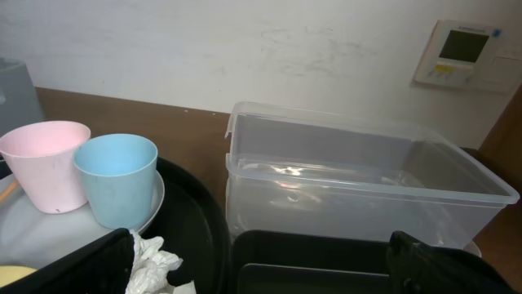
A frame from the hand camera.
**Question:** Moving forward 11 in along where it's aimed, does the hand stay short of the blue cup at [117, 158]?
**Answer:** No.

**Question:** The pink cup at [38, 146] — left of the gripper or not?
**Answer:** Yes.

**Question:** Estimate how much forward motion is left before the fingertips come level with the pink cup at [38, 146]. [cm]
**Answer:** 19 cm.

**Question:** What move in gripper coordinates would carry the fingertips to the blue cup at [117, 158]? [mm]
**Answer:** Left by 161 mm, down by 65 mm and forward by 193 mm.

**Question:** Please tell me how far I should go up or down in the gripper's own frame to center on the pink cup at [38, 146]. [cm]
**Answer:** Down by 5 cm.

